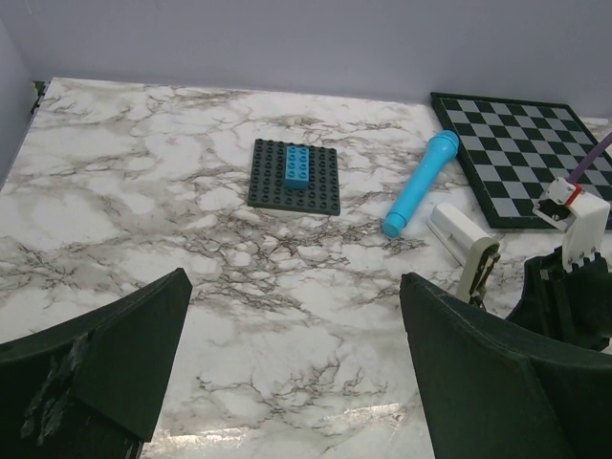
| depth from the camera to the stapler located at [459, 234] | 495 mm |
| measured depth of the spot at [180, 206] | 490 mm |
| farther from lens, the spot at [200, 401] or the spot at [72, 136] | the spot at [72, 136] |
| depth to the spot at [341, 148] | 608 mm |
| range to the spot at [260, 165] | 542 mm |
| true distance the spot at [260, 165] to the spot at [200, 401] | 319 mm |
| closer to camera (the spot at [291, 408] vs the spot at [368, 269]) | the spot at [291, 408] |
